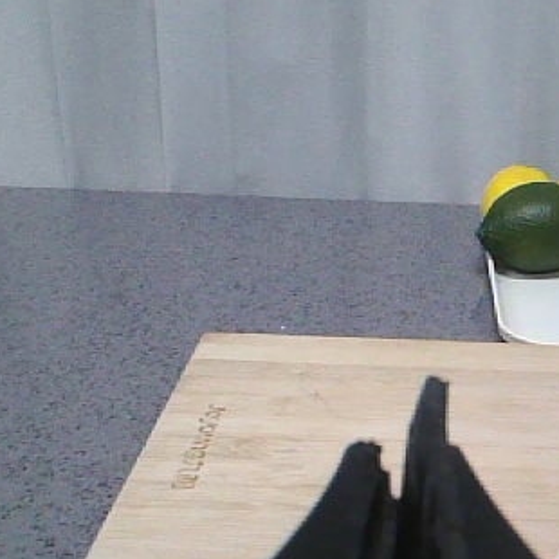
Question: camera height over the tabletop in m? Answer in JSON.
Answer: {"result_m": 0.253}

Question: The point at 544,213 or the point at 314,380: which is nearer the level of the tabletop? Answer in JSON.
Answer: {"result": "point at 314,380"}

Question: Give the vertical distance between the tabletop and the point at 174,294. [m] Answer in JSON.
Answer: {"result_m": 0.000}

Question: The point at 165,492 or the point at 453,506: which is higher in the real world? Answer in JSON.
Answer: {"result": "point at 453,506"}

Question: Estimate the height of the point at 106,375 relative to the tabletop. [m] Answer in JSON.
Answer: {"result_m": 0.000}

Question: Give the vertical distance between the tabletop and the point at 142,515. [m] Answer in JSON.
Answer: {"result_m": 0.017}

